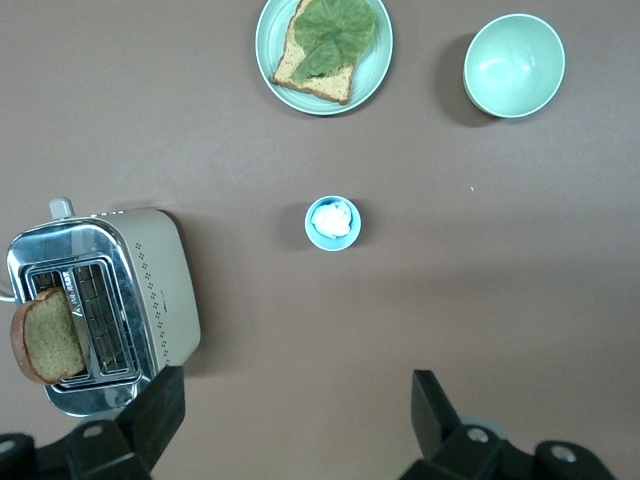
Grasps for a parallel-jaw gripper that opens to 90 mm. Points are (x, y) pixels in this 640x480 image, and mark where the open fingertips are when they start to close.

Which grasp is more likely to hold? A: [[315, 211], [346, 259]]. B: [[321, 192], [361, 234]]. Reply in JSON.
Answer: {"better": "B", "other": "finger_hits_object"}

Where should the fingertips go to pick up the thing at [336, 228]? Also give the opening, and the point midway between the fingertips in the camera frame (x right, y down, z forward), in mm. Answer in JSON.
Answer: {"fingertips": [[304, 219], [362, 223]], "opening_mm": 90, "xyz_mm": [16, -36, 602]}

